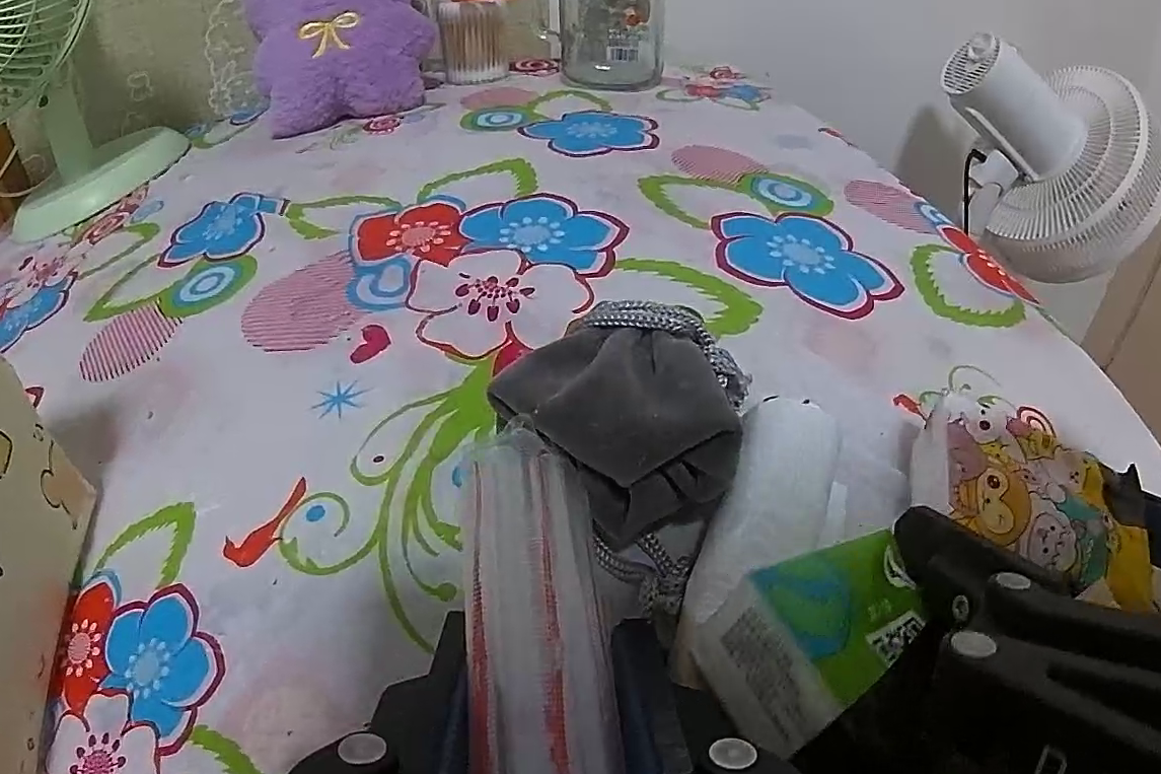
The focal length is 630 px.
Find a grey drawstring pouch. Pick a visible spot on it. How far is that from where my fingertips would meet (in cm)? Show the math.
Where the fingertips would meet: at (538, 635), depth ~ 13.1 cm
Grey drawstring pouch: at (626, 414), depth ~ 12.7 cm
Forward = object depth - fingertip depth = 12.7 - 13.1 = -0.4 cm
Right of the fingertips ~ 1.8 cm
Down from the fingertips ~ -4.7 cm
Straight-line distance = sqrt(forward**2 + right**2 + down**2) = sqrt((-0.4)**2 + 1.8**2 + (-4.7)**2) = 5.0 cm
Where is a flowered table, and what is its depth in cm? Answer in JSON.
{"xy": [291, 414], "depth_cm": 18.4}
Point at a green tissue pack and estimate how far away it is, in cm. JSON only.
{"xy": [808, 627], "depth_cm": 9.6}
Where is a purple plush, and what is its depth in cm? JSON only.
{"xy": [332, 28], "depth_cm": 34.0}
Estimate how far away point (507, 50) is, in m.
0.43
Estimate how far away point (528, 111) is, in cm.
36.8
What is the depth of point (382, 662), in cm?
13.0
